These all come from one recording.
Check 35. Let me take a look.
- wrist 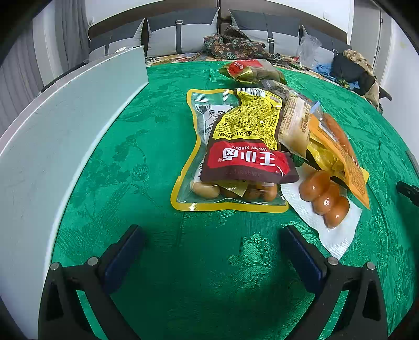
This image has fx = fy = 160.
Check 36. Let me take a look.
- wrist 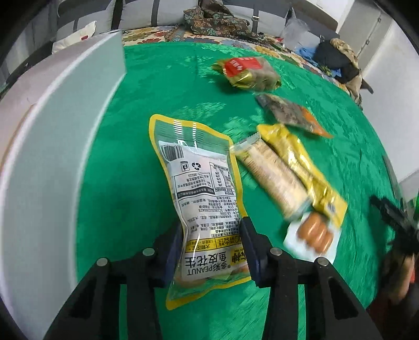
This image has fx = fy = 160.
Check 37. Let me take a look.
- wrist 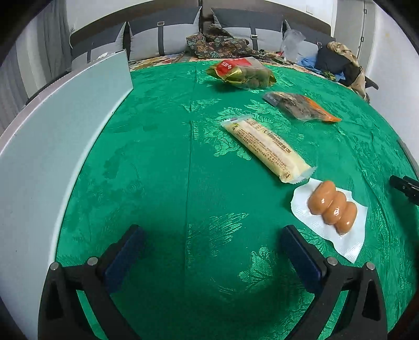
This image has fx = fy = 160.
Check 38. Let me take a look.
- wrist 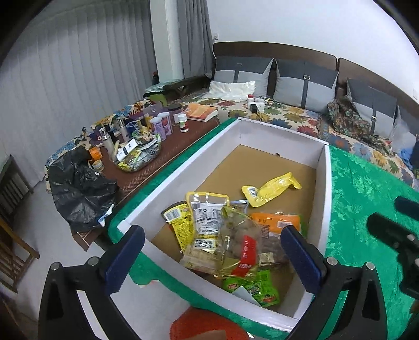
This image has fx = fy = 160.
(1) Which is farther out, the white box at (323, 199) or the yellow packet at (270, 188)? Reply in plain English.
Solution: The yellow packet is more distant.
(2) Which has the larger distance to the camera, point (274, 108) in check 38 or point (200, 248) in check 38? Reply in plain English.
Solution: It's point (274, 108) in check 38.
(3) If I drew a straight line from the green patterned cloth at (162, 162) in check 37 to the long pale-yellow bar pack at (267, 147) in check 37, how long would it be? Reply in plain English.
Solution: Straight line: 9.9 cm.
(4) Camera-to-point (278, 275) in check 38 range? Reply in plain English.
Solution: It's 25.1 cm away.
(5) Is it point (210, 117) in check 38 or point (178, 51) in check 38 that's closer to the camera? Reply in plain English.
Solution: Closer: point (210, 117) in check 38
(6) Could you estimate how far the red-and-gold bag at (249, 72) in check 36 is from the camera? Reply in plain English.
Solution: Somewhere near 19.3 cm.
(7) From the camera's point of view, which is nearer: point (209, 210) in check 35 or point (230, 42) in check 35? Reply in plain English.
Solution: Point (209, 210) in check 35.
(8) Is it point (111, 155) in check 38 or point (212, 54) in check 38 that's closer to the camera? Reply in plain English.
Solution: Closer: point (111, 155) in check 38
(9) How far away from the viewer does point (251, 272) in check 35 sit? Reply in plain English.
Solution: 9.3 cm or so.
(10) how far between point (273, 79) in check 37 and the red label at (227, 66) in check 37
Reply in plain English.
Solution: They're about 10.3 cm apart.
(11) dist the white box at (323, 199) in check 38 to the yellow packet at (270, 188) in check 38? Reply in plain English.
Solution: Estimated: 14.7 cm.
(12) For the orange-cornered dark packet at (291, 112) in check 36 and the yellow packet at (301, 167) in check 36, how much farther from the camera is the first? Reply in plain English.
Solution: By about 4.7 cm.
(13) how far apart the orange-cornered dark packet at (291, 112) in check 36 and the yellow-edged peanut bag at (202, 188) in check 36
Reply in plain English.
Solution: My estimate is 18.8 cm.
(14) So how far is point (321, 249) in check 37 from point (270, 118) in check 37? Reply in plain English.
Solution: Just about 17.1 cm.
